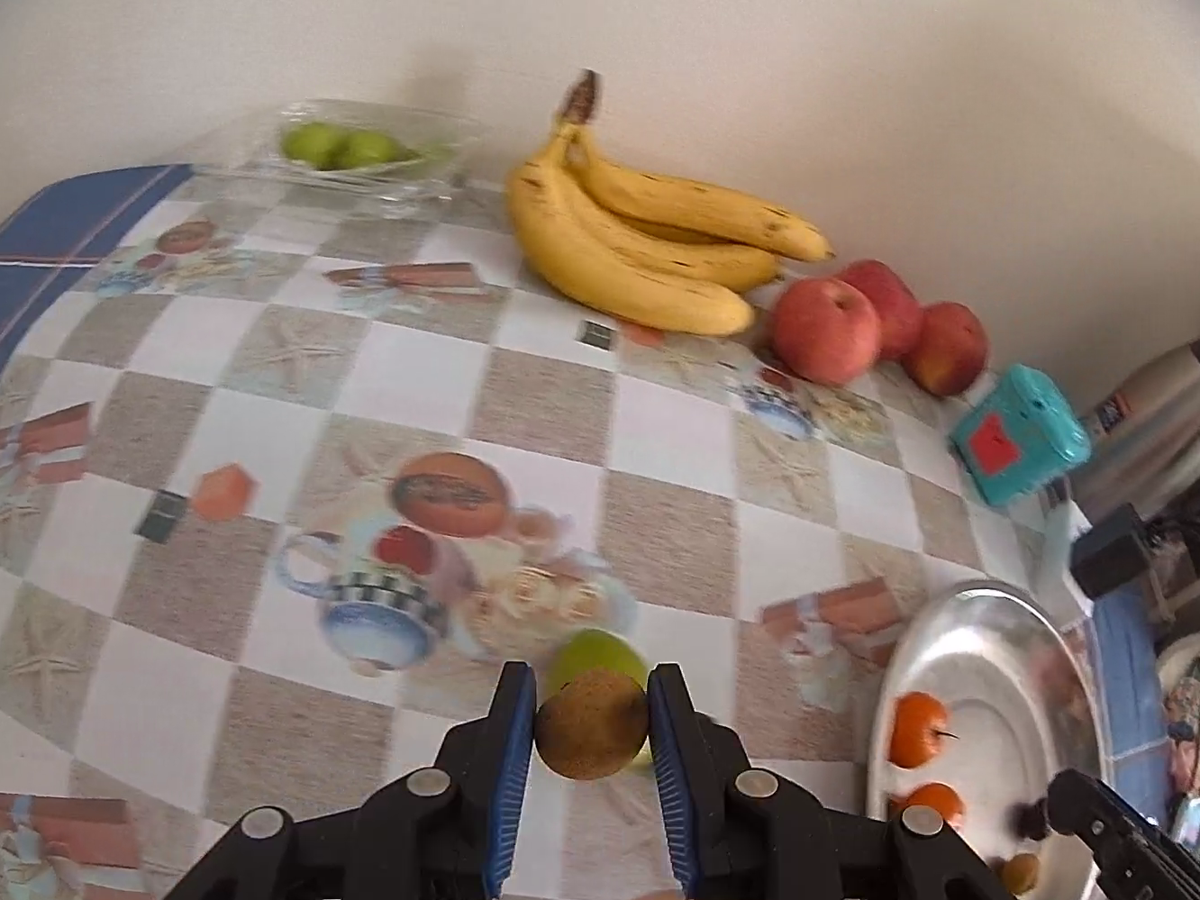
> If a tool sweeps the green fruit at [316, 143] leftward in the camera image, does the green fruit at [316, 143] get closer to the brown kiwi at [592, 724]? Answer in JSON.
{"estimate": "no"}
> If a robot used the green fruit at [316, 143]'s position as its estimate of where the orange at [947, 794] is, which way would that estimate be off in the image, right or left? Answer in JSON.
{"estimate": "left"}
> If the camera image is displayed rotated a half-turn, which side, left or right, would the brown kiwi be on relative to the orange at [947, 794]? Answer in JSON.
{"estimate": "right"}
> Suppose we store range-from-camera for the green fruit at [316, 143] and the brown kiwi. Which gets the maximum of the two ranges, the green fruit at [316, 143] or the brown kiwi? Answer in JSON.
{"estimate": "the green fruit"}
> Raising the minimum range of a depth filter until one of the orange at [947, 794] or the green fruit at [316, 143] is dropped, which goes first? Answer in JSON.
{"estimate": "the orange"}
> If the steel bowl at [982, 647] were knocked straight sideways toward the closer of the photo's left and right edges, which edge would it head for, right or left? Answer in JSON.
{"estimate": "right"}
